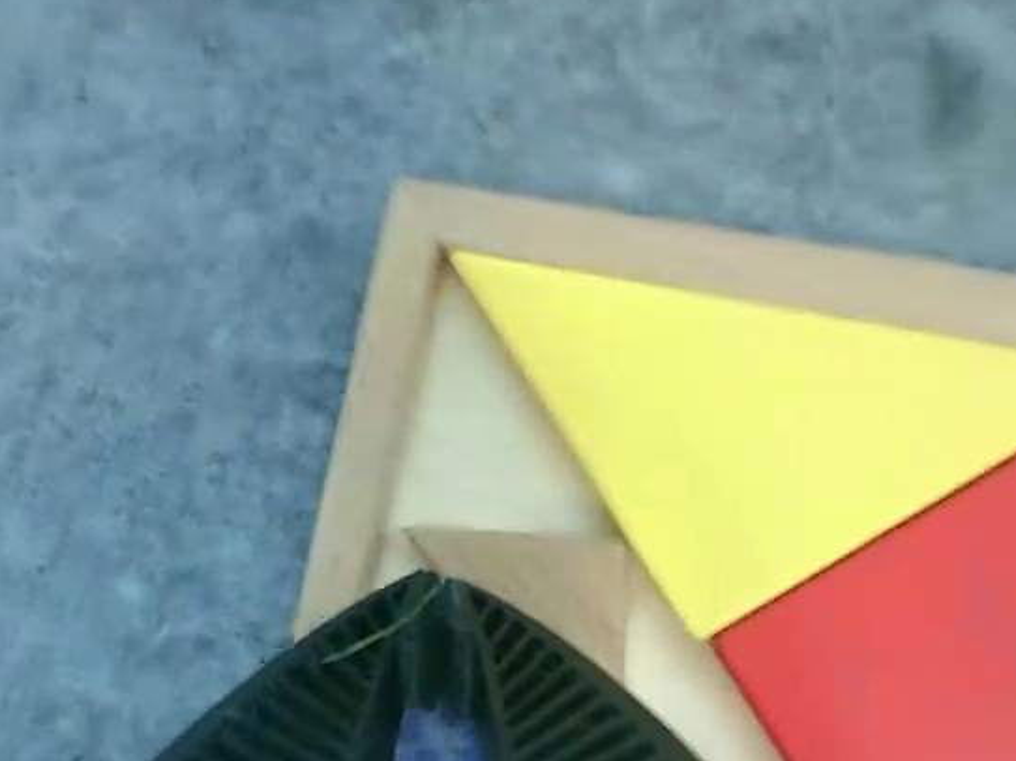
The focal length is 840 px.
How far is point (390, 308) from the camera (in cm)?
13.2
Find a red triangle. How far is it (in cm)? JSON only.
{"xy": [925, 645], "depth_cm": 11.5}
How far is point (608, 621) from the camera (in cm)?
12.7
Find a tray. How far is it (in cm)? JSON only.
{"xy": [358, 420], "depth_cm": 13.2}
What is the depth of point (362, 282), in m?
0.143
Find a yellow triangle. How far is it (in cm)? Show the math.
Position in the image: (718, 420)
Edges: (711, 636), (768, 305)
Size in pixels = sqrt((768 - 711)**2 + (636 - 305)**2) = 336 px
Actual size ~ 4.8 cm
Distance from the camera = focal length * actual size / size in pixels = 840 * 4.8 / 336 = 12.0 cm
